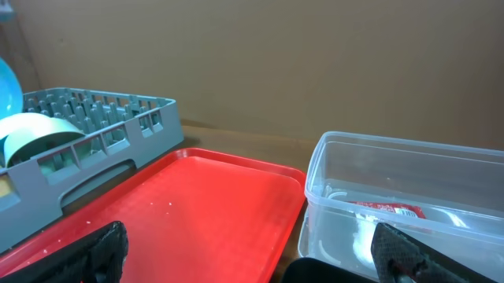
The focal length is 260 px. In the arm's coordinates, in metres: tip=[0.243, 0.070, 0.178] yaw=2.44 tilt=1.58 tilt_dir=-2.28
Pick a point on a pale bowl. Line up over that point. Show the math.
Pale bowl: at (35, 129)
Going straight down, the gripper lands: below the picture
Gap right in the picture ≈ -0.319 m
Gap up in the picture ≈ 0.275 m
Picture right, in the arm's axes = (cos(yaw), sin(yaw)) = (cos(2.44), sin(2.44)) = (-0.764, 0.645)
Picture up, in the arm's axes = (-sin(yaw), cos(yaw)) = (-0.645, -0.764)
Move = gap right × picture right + gap up × picture up = -0.319 × (-0.764, 0.645) + 0.275 × (-0.645, -0.764) = (0.066, -0.416) m
New position = tip + move = (0.243, 0.070) + (0.066, -0.416) = (0.309, -0.346) m
Distance to move = √(0.066² + (-0.416)²) = 0.421 m
Lined up already (within 0.02 m)? 0.421 ≥ 0.02, so no
